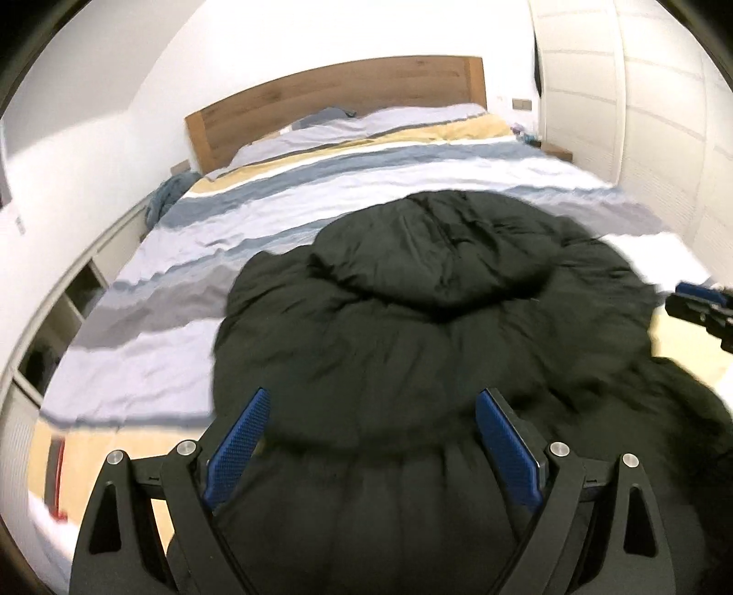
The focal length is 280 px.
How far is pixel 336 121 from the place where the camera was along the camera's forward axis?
124.4 cm

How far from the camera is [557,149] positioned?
1257 millimetres

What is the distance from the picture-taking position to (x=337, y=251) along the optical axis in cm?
28.9

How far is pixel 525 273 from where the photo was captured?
0.752ft

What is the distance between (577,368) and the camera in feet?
0.571

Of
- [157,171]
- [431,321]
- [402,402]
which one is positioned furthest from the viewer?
[157,171]

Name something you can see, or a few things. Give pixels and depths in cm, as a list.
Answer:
- striped bed (348,192): 71.0 cm

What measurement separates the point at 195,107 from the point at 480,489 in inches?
80.10

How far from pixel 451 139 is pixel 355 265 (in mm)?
1217

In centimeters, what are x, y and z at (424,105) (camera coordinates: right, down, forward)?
(31.2, -122.9, 133.9)

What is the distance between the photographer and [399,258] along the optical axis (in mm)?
262

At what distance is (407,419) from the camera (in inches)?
7.09

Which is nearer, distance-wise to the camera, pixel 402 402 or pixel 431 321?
pixel 402 402

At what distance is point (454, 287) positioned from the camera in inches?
9.08

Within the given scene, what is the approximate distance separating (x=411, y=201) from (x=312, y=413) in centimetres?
27.3

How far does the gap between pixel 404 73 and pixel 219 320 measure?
65.20 inches

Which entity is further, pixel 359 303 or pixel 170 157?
pixel 170 157

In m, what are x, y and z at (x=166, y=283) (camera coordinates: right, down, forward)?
(-0.495, -0.070, 0.546)
